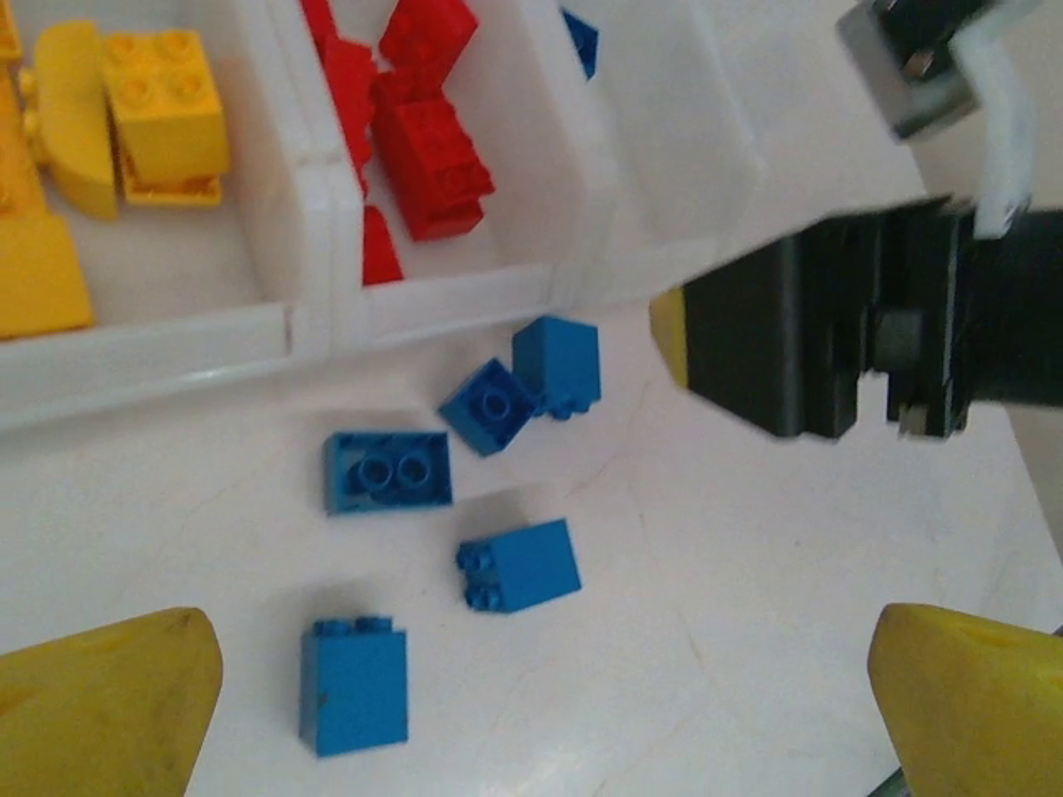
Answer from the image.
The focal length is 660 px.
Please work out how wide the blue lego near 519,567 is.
Around 1.2 in, I'd say.

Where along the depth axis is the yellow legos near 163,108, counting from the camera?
Close to 8.3 in.

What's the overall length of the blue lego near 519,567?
It measures roughly 2.0 in.

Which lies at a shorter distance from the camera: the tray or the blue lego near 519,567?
The tray is nearer.

